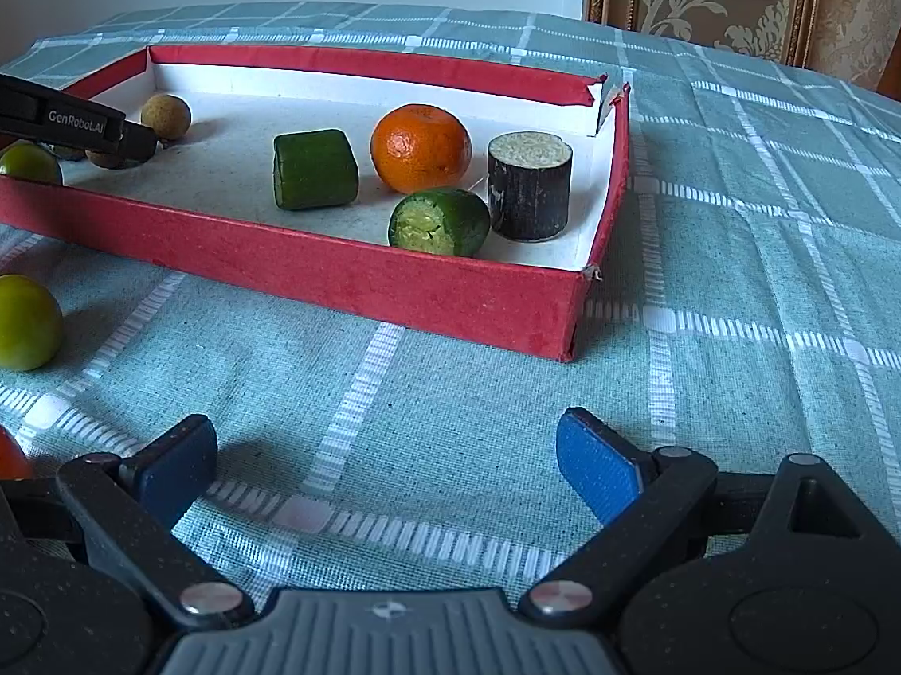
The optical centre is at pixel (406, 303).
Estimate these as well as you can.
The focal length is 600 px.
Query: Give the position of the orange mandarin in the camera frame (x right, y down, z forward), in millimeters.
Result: (14, -55, 244)
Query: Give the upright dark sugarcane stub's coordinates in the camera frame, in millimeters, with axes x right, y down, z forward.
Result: (54, -37, 220)
